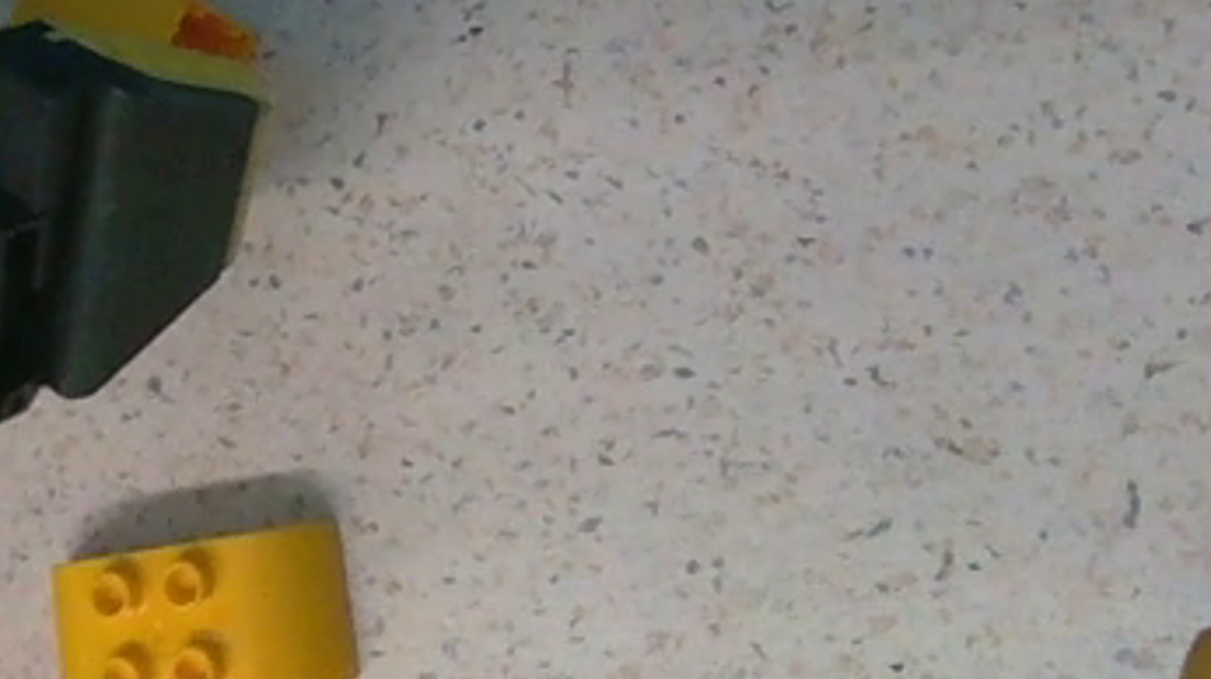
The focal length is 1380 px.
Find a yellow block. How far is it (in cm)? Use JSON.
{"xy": [222, 621], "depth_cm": 26.2}
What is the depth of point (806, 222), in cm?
25.9
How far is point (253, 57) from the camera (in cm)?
30.2
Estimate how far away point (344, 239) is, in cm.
28.8
